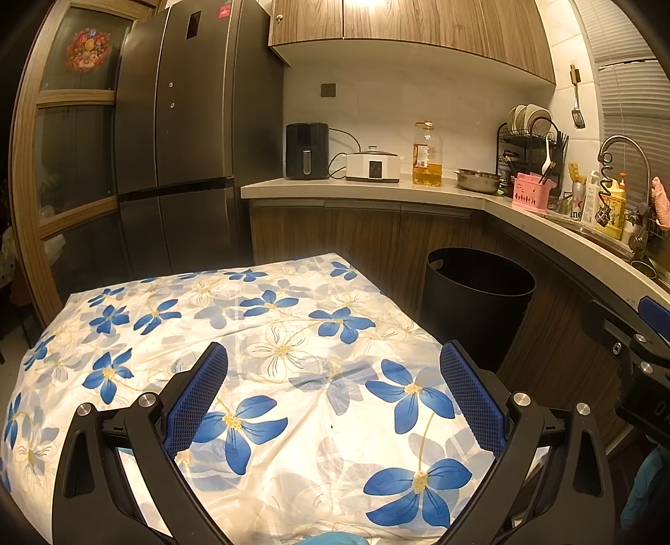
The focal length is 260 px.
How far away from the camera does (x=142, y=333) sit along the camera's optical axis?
0.324 m

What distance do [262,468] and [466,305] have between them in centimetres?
34.8

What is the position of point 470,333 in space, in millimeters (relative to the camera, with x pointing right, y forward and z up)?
(222, 372, -97)

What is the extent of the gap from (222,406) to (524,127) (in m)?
1.511

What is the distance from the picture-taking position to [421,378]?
0.286m

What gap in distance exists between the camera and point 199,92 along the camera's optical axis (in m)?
0.695

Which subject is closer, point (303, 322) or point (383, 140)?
point (303, 322)

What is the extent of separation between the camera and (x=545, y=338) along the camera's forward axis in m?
0.476

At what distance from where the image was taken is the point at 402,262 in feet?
3.347

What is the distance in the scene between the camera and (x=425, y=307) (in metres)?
0.454

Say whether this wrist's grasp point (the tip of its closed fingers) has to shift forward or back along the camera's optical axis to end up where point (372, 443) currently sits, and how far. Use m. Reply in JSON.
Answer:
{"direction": "forward", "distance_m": 0.083}

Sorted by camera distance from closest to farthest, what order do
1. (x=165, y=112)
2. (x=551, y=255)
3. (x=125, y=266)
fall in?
(x=551, y=255) < (x=165, y=112) < (x=125, y=266)

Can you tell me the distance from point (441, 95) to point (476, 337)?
4.677 ft

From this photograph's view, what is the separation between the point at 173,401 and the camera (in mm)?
66

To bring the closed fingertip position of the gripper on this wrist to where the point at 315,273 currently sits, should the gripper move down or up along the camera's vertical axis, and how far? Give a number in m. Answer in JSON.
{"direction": "up", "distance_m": 0.038}

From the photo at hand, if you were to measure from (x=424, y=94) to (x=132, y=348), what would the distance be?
165.0cm

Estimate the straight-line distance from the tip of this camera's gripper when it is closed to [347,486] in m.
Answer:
0.161

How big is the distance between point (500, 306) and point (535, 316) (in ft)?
1.178

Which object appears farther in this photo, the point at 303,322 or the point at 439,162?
the point at 439,162

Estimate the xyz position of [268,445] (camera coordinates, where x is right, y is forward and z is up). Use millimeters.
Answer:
(-62, 203, -162)

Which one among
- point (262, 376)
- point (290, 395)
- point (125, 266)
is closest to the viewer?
point (290, 395)

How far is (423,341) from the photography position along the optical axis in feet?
1.188

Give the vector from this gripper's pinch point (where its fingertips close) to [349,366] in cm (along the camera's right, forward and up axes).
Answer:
(1.9, 17.5, -7.9)

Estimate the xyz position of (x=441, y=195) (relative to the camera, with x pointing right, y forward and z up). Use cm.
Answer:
(40.4, 87.6, 29.2)

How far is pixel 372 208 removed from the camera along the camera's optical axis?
3.116ft

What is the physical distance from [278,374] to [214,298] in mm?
227
